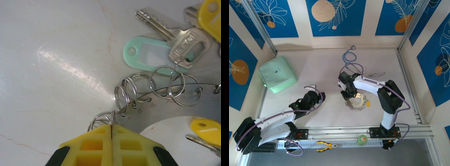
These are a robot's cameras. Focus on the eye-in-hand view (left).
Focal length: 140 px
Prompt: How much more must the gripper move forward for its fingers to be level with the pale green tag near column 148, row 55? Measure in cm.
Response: 2.8 cm

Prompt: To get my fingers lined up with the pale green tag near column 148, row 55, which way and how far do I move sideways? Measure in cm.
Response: 2.6 cm to the right

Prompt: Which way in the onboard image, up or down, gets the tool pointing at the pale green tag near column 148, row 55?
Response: Up

